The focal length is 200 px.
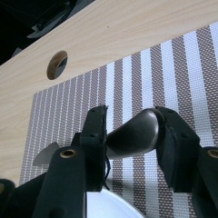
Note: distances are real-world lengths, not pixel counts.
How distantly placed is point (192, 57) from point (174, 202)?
0.119 m

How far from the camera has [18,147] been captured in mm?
306

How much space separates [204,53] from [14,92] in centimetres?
33.2

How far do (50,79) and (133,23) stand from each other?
0.156 meters

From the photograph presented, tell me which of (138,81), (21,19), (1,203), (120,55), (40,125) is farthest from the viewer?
(21,19)

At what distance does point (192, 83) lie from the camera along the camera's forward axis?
0.163 m

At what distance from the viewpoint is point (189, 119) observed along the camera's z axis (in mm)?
156

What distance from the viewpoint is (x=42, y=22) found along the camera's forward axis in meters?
1.762

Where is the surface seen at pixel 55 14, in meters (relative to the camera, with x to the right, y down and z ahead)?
(-0.466, -0.820, 1.705)

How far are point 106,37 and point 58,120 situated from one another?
12.4 centimetres

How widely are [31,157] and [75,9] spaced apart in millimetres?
1588

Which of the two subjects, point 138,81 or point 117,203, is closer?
point 117,203

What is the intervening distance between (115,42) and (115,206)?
0.179 m

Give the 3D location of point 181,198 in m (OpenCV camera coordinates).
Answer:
(0.053, 0.066, 0.143)

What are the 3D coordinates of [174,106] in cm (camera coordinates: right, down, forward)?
(5.6, -0.2, 16.8)

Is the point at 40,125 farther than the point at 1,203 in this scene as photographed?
Yes

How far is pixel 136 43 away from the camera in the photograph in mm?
216

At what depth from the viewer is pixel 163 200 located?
15.0cm

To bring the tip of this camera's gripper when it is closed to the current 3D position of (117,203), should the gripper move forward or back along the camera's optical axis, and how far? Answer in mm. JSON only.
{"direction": "forward", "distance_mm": 43}

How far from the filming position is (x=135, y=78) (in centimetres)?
20.3

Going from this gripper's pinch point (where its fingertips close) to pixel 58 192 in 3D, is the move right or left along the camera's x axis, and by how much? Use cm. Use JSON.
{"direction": "left", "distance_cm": 2.5}

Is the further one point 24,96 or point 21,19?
point 21,19

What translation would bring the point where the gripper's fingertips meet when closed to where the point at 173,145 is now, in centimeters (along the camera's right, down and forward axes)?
(1.2, 0.7, -4.0)

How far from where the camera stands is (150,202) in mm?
156

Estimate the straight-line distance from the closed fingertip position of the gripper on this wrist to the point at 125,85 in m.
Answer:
0.101

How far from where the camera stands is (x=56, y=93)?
0.284 metres

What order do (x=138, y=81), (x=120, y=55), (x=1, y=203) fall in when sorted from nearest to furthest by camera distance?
(x=1, y=203), (x=138, y=81), (x=120, y=55)
